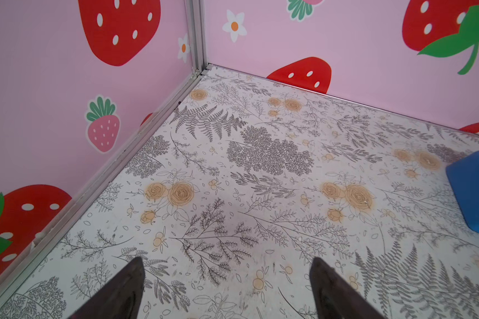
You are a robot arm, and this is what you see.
* **the grey fern-printed table covering sideways correction:** 0.077 metres to the right
* **forward reach from the gripper tips to the grey fern-printed table covering:** 0.196 metres
